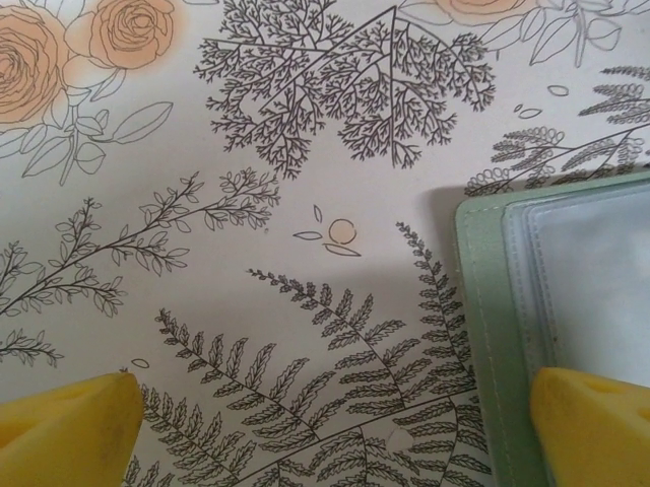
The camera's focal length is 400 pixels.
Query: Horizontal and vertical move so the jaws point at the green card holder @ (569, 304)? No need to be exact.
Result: right by 56 millimeters, up by 17 millimeters
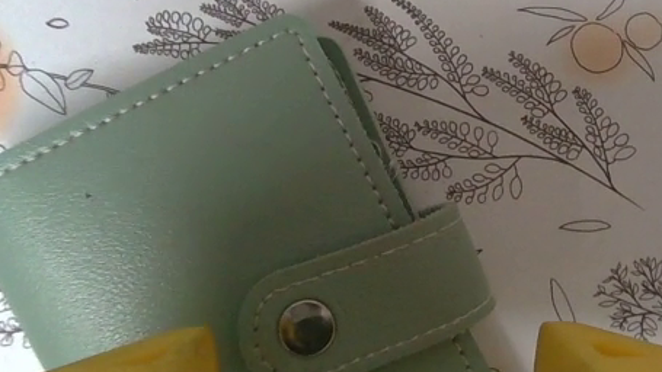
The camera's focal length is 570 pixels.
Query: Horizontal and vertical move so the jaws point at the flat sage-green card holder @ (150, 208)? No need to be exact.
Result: left by 40 millimeters, up by 18 millimeters
